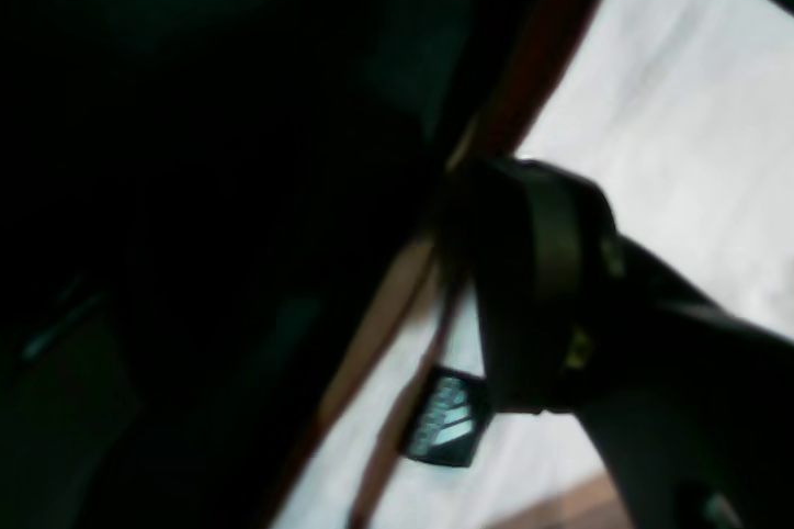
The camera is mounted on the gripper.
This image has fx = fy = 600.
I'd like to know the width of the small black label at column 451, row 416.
Around 0.011 meters.
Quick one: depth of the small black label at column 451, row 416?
Around 0.095 meters.
